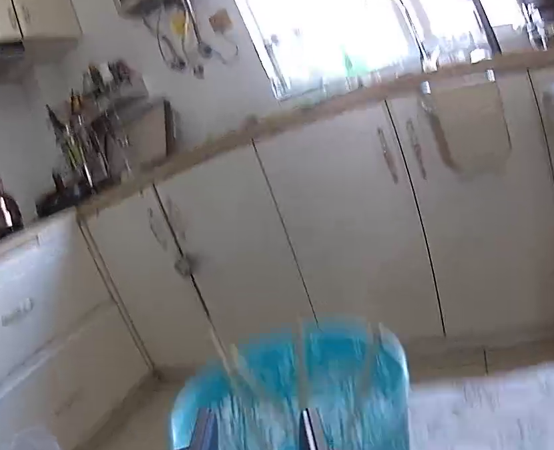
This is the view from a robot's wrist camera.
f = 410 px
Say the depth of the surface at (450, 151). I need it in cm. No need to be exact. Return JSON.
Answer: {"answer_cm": 87}
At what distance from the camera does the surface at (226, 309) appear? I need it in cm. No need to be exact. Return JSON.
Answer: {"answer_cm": 134}
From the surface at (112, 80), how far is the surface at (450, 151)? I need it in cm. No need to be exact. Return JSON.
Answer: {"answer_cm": 152}
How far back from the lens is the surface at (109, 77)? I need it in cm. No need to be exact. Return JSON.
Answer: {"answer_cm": 173}
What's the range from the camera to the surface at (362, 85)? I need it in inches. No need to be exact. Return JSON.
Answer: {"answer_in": 39}
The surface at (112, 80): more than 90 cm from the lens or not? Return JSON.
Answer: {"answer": true}
